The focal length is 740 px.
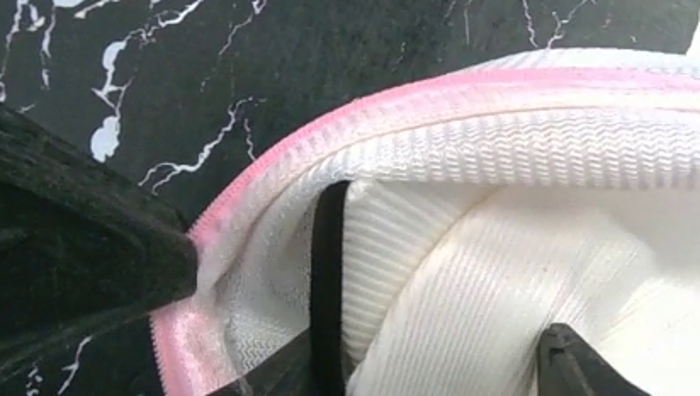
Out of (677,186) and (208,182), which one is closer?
(677,186)

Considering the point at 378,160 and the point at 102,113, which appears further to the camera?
the point at 102,113

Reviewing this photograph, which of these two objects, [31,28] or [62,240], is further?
[31,28]

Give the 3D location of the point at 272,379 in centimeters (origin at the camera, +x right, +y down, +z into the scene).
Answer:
(-1.1, 2.7, 11.0)

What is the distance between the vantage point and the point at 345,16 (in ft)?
0.746

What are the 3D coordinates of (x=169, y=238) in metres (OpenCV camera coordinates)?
(-0.031, 0.007, 0.137)

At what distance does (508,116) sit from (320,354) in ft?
0.172

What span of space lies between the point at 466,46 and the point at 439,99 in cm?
10.1

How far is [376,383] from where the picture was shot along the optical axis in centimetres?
13.0

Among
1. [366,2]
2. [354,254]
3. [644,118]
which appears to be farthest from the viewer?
[366,2]

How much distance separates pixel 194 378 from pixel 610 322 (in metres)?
0.082

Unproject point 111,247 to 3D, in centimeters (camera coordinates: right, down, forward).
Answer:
(-3.9, 0.8, 13.0)

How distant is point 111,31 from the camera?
9.67 inches

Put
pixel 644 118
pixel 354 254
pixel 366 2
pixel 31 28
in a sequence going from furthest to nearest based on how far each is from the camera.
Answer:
1. pixel 31 28
2. pixel 366 2
3. pixel 354 254
4. pixel 644 118

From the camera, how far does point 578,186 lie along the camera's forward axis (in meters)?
0.119

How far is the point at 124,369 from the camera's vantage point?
0.232 metres

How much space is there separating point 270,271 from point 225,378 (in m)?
0.022

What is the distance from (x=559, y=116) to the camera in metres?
0.114

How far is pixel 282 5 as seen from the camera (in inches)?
9.16

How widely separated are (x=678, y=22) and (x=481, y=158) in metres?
0.118

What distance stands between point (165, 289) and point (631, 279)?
0.088 meters

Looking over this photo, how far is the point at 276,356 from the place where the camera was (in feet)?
0.404

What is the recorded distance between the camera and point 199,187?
0.763 ft
